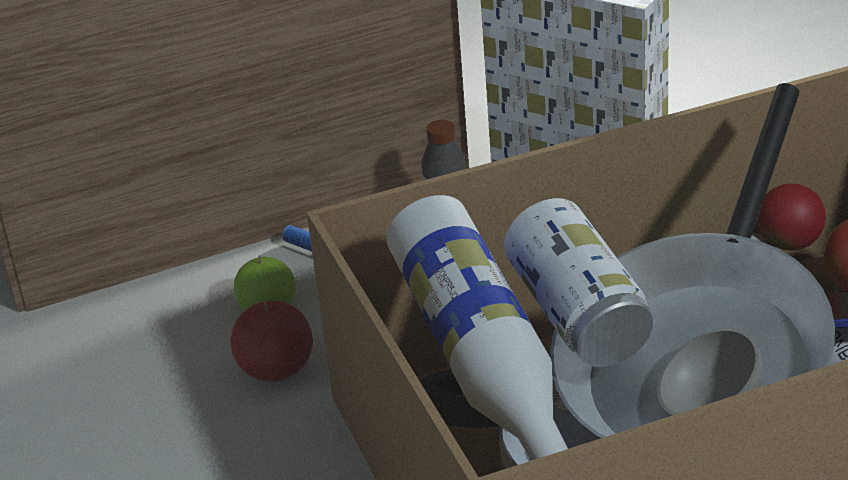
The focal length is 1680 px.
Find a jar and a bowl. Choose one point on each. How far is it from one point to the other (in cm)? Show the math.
Jar: at (579, 282), depth ~ 138.8 cm
Bowl: at (709, 370), depth ~ 143.1 cm
Offset in the image plane ~ 13.8 cm
Depth offset = 143.1 - 138.8 = 4.3 cm
Total distance = sqrt(offset in the image plane**2 + depth offset**2) = sqrt(13.8**2 + 4.3**2) = 14.5 cm
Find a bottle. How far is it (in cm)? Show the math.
Position in the image: (477, 320)
Opposite edges: (442, 350), (521, 308)
Apparent size = sqrt((521 - 442)**2 + (350 - 308)**2) = 89 px
Physical size ~ 7.4 cm
Depth = focal length * physical size / apparent size = 1680 * 7.4 / 89 = 139.7 cm
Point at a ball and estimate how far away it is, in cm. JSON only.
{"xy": [791, 217], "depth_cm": 163.1}
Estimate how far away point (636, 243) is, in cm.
167.1
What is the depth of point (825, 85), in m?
1.654
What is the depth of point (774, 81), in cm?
208.5
